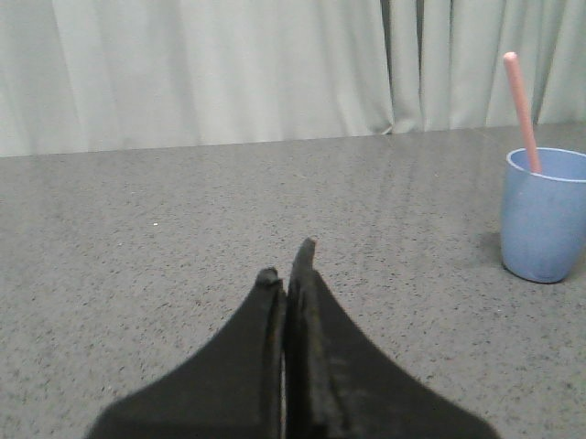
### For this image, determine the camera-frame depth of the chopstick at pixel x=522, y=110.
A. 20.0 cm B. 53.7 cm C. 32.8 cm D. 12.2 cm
C

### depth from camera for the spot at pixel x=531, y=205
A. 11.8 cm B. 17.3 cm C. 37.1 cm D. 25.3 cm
C

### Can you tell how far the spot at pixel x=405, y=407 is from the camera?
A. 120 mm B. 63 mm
B

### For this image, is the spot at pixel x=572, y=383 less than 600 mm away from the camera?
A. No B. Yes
B

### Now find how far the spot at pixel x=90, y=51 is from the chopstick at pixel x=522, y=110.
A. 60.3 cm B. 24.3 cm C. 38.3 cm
A

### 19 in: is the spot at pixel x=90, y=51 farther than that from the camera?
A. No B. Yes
B

